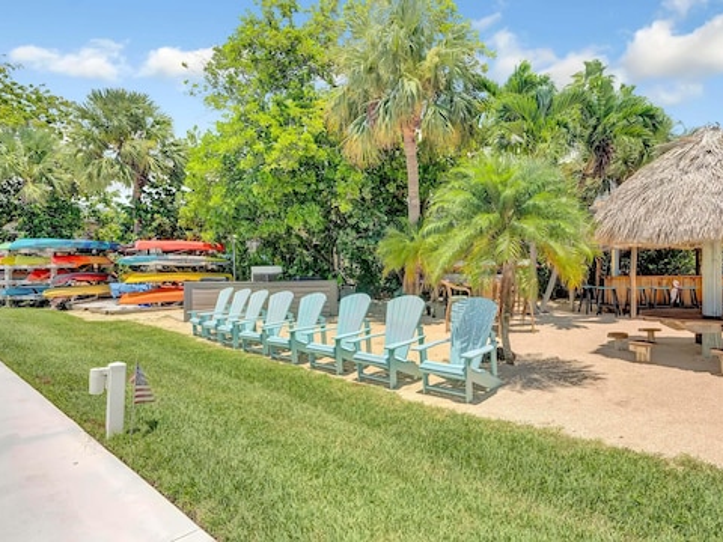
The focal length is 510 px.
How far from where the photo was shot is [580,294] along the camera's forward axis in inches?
631

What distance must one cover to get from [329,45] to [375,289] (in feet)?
27.2

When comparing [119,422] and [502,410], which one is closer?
[119,422]

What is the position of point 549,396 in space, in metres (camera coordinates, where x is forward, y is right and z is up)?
(6.04, 2.29, -1.53)

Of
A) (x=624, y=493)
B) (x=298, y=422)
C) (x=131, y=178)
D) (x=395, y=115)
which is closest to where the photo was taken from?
(x=624, y=493)

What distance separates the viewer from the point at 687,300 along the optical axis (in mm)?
13421

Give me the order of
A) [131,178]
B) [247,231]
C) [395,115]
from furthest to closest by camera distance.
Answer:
1. [131,178]
2. [247,231]
3. [395,115]

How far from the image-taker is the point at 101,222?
2581 cm

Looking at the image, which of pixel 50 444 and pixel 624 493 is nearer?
pixel 624 493

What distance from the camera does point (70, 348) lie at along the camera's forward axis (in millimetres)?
9316

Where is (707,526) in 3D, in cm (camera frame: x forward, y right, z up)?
(279, 200, -148)

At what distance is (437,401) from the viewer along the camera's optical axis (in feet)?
19.5

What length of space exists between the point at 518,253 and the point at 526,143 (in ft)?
25.4

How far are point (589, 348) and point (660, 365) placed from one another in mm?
1560

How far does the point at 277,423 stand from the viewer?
493cm

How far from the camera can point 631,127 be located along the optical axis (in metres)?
13.5

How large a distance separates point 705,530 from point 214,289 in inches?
508

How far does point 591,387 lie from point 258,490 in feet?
15.4

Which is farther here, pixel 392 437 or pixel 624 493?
pixel 392 437

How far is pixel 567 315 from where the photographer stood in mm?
13899

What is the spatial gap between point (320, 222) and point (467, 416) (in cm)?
1109

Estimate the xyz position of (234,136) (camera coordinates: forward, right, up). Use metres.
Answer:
(15.36, -3.70, 3.97)

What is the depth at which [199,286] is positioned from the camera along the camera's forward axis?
14156 mm
